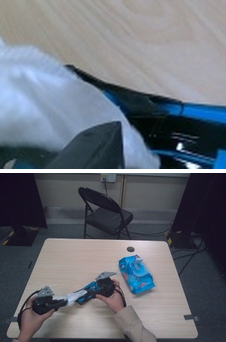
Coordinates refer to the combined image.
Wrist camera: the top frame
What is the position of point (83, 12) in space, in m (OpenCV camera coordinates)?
(-0.017, -0.045, 0.253)

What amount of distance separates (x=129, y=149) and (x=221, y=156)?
29 millimetres

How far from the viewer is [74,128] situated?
4.38 inches

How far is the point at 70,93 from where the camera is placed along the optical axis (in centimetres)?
11.6

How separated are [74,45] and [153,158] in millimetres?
127

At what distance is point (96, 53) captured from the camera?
222 mm

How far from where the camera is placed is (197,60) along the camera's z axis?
0.193 meters

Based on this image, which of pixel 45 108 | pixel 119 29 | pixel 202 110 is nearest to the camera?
pixel 45 108

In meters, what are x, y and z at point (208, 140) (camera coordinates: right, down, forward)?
(0.031, 0.019, 0.121)

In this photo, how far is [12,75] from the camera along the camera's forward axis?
11.6 cm

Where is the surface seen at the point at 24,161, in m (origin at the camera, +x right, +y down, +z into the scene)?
(-0.032, 0.029, 0.148)

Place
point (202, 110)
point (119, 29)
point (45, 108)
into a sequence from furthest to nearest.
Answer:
point (119, 29)
point (202, 110)
point (45, 108)

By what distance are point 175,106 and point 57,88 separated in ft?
0.170

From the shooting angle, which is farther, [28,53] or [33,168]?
[33,168]

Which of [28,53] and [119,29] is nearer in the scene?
[28,53]

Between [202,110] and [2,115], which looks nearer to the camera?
[2,115]

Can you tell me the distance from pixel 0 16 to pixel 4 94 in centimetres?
17.4

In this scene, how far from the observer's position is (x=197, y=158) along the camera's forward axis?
0.380 feet

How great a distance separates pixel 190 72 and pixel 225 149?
0.078 meters

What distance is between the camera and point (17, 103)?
0.365 ft

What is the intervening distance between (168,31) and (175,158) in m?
0.112

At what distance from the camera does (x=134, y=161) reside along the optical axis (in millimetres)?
117

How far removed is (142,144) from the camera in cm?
12.1
